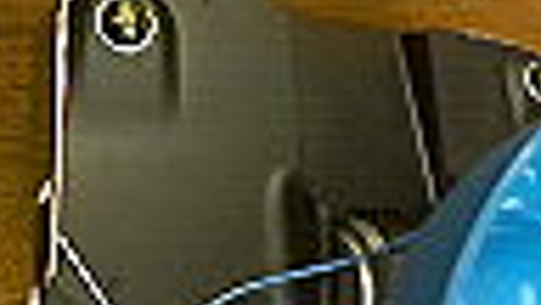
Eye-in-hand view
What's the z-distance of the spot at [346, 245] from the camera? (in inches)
The spot at [346, 245] sits about 16.9in away.
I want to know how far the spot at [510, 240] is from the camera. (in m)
Around 0.168m.
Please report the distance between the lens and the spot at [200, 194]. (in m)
Around 0.458m.
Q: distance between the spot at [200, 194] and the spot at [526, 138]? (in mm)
It's about 358mm.
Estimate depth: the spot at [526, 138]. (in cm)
About 12.5cm.
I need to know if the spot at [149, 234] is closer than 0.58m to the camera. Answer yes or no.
Yes.
